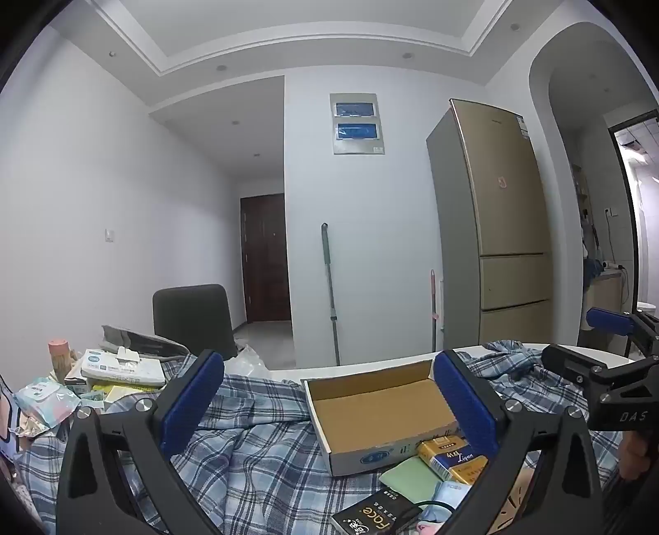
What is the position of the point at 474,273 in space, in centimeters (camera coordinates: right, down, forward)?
(69.9, -2.4, 108.0)

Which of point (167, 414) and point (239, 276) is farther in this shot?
point (239, 276)

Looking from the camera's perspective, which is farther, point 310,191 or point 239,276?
point 239,276

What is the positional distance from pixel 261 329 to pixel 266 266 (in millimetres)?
1053

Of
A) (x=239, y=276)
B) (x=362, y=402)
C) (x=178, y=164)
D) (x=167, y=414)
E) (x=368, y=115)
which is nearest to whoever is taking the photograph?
(x=167, y=414)

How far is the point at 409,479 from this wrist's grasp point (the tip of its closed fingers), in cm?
19.1

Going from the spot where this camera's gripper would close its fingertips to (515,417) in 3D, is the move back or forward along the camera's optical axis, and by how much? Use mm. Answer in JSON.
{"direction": "back", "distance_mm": 77}

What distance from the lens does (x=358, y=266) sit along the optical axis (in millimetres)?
1496

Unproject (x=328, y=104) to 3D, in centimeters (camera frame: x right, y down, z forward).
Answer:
(-0.3, -119.2, 144.2)

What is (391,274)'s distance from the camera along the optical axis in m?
1.495

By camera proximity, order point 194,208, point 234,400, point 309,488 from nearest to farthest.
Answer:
point 309,488 → point 234,400 → point 194,208

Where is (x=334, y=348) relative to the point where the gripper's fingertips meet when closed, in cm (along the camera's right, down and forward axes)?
(3.0, 39.9, 138.0)

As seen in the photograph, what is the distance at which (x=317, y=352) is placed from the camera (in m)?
1.514

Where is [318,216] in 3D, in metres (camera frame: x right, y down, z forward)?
(-0.062, -0.371, 1.490)

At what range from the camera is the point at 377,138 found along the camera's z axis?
57.12 inches

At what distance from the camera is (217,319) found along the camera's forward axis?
1035 millimetres

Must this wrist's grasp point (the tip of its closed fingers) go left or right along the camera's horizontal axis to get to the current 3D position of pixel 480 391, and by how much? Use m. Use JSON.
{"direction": "right", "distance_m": 0.054}

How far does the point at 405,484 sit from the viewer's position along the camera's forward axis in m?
0.175

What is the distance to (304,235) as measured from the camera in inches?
58.82

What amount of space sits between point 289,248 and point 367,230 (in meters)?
0.478

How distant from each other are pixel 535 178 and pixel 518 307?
712 mm

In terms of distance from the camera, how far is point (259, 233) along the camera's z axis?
410.2 cm

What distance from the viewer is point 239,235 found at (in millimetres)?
4112

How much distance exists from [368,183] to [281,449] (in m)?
1.486

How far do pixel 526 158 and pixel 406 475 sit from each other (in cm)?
150.9

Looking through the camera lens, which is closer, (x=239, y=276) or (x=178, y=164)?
(x=178, y=164)

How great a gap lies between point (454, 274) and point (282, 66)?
1916 millimetres
